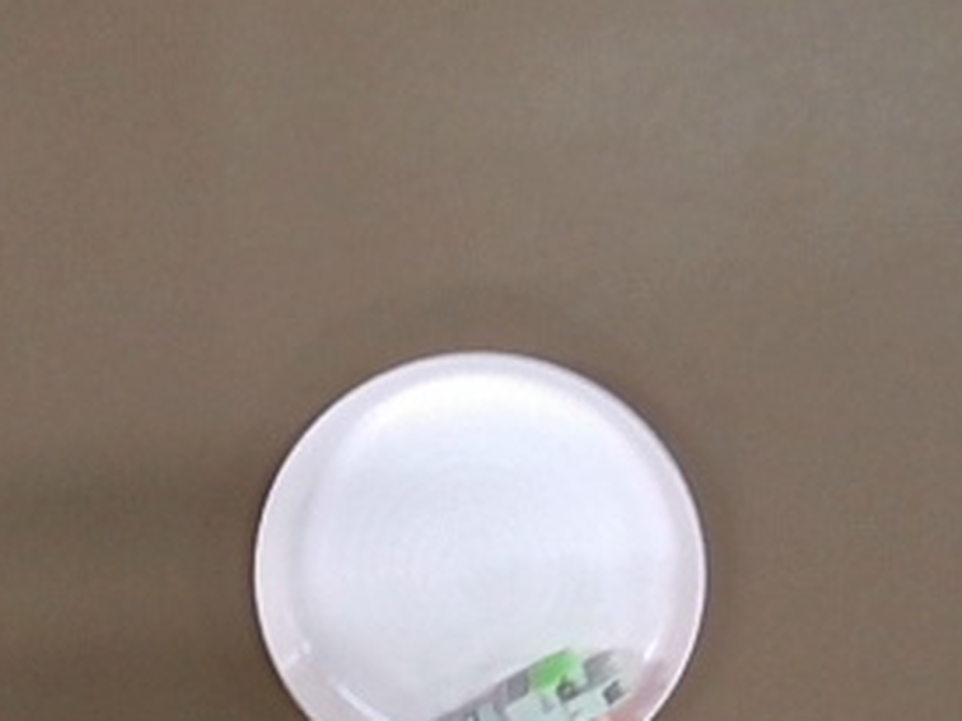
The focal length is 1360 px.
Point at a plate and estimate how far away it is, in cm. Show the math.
Location: (477, 544)
Edge pixels: (257, 574), (704, 574)
Apparent span = 704 - 257 = 447 px
Real span ≈ 18.4 cm
Depth = focal length · real span / apparent span = 1360 · 18.4 / 447 = 56.0 cm
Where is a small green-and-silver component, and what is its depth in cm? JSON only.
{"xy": [536, 712], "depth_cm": 54.6}
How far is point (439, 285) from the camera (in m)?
0.559
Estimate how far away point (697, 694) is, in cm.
57.3
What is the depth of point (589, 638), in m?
0.570
